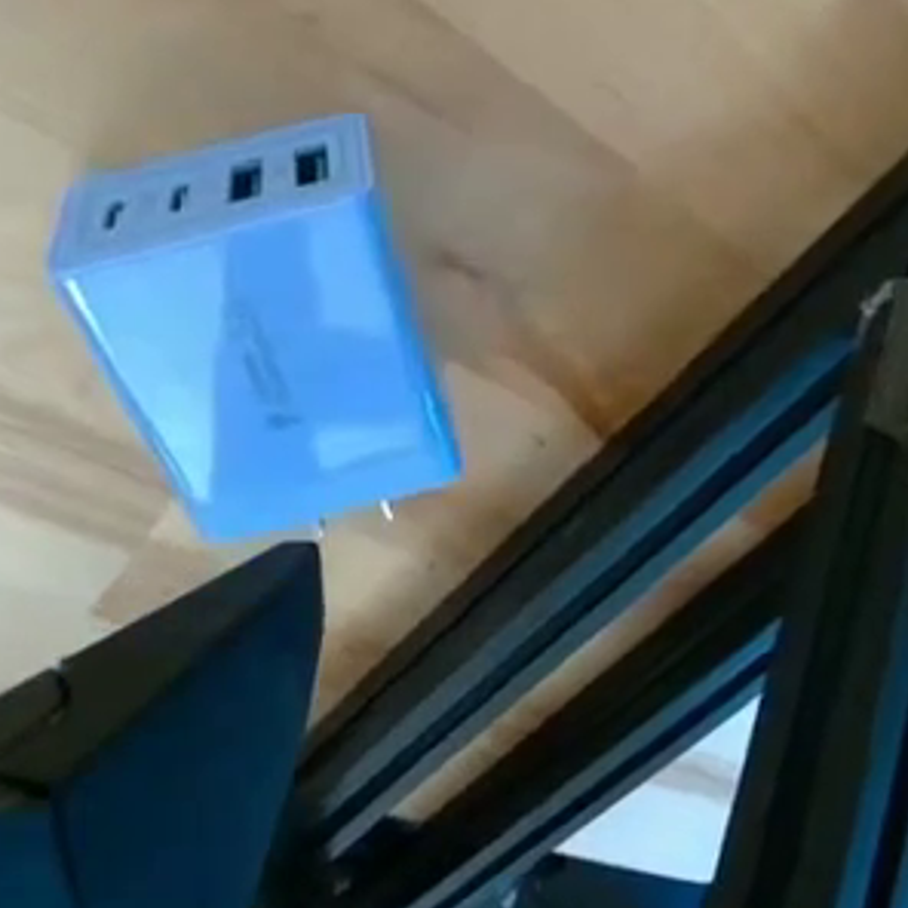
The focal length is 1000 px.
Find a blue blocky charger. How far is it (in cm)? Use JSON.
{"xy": [222, 256], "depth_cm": 13.3}
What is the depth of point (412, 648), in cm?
22.5
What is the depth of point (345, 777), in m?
0.230
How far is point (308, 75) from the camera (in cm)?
14.5
